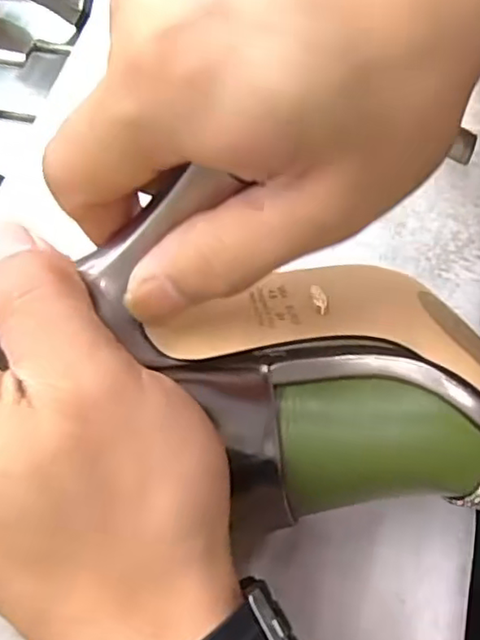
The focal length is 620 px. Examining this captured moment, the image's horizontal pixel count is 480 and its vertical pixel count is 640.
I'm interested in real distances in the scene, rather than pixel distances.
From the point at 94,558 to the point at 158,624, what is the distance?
0.02 meters

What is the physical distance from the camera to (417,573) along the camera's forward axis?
241 mm

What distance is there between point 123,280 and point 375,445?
3.85 inches

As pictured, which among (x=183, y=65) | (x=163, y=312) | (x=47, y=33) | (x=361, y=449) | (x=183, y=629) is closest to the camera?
(x=183, y=65)

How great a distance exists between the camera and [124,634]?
6.18 inches

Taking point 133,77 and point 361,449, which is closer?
point 133,77

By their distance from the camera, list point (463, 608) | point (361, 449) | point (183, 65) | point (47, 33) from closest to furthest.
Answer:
point (183, 65) → point (361, 449) → point (463, 608) → point (47, 33)

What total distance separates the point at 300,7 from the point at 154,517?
0.417 ft

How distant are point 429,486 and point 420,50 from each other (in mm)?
139

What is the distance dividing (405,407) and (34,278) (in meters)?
0.12

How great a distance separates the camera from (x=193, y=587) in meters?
0.16

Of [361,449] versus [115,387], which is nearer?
[115,387]

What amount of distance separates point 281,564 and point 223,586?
87 mm

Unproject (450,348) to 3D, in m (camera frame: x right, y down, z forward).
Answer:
(0.070, 0.009, 0.201)

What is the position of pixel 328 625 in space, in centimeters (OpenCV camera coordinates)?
(3.3, 11.1, 23.7)

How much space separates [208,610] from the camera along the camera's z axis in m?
0.16

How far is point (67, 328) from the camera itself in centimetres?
16.5

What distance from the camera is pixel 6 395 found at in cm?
16.4

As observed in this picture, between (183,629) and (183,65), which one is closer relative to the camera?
(183,65)

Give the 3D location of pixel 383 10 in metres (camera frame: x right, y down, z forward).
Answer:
(0.035, -0.075, 0.142)

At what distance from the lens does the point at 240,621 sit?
6.49 inches

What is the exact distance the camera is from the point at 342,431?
0.21 m

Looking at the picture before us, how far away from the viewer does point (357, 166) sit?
147mm
